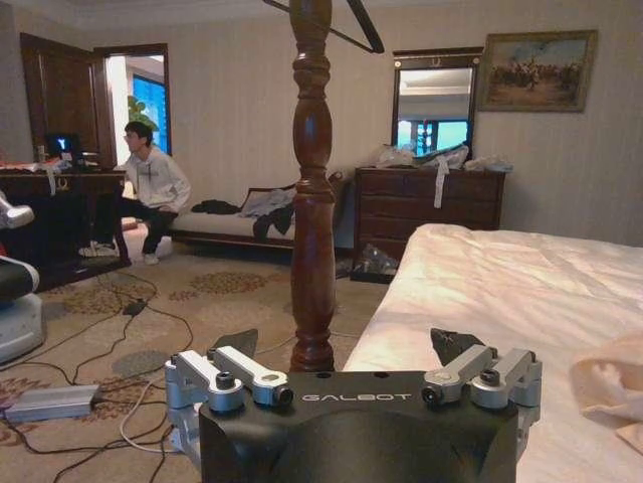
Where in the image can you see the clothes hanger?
[365, 30]

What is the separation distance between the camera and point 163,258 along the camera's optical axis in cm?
370.2

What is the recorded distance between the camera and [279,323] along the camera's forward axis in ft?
7.578

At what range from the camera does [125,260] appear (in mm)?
3399

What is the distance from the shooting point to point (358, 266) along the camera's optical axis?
10.958ft

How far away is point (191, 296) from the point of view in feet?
8.825

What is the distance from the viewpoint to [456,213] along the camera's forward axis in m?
3.176

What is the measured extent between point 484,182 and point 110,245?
3.175m

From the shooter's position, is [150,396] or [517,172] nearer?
[150,396]

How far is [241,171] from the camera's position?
13.674 feet

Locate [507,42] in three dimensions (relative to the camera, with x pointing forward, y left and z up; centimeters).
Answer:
(328.1, -156.1, 171.3)

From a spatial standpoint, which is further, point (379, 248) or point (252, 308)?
point (379, 248)

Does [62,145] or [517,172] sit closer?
[62,145]

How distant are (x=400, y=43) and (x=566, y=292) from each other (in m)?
3.285

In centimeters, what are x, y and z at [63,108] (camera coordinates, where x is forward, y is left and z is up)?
(408.4, 268.3, 144.8)

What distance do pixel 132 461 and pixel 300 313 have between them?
2.704 ft

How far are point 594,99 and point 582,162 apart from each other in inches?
20.03

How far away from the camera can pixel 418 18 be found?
3442 mm
